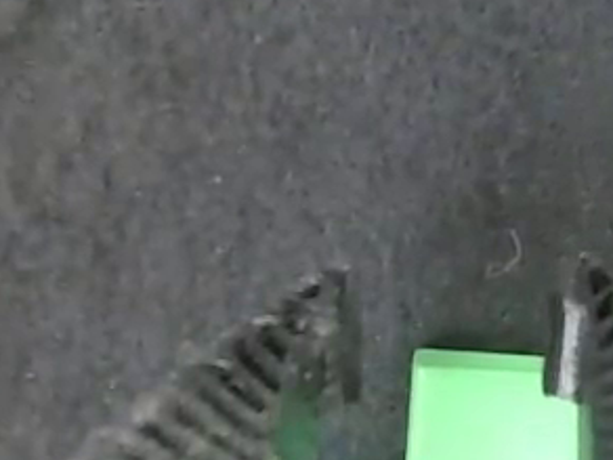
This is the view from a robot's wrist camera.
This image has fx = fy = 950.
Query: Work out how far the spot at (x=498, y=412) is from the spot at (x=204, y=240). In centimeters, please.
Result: 5.0 centimetres.
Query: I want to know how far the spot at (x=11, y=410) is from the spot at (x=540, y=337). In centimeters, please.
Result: 8.2 centimetres.
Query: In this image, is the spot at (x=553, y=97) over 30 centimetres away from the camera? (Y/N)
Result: N.
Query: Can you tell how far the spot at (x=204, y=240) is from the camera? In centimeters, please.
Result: 14.6 centimetres.
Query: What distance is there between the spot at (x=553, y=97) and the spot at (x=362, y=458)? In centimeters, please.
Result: 6.3 centimetres.
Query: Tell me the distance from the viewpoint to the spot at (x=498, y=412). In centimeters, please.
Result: 13.7 centimetres.
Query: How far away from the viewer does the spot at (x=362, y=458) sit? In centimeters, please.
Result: 15.0 centimetres.
